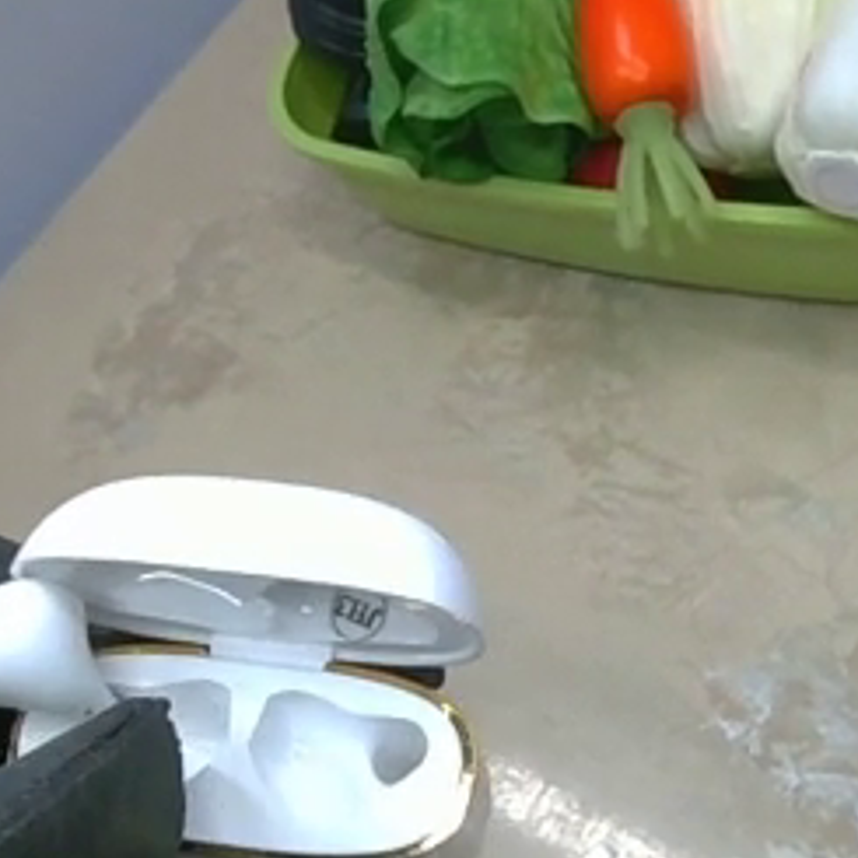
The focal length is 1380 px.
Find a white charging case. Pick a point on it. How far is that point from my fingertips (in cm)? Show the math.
Where the fingertips would meet: at (560, 730), depth ≈ 14.9 cm
White charging case: at (246, 604), depth ≈ 15.2 cm
Ahead = object depth − fingertip depth = 15.2 − 14.9 = 0.3 cm
Right of the fingertips ≈ -3.5 cm
Down from the fingertips ≈ -1.3 cm
Distance = √(ahead² + right² + down²) = √(0.3² + (-3.5)² + (-1.3)²) = 3.7 cm
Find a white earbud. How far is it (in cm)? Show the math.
Location: (12, 649)
Edge pixels: (18, 708), (29, 579)
Size in pixels = √((29 − 18)² + (708 − 579)²) = 129 px
Physical size ≈ 1.4 cm
Distance from the camera = focal length × physical size ÷ size in pixels = 1380 × 1.4 ÷ 129 = 15.0 cm
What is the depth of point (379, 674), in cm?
15.7
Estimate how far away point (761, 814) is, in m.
0.491
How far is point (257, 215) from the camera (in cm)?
72.5
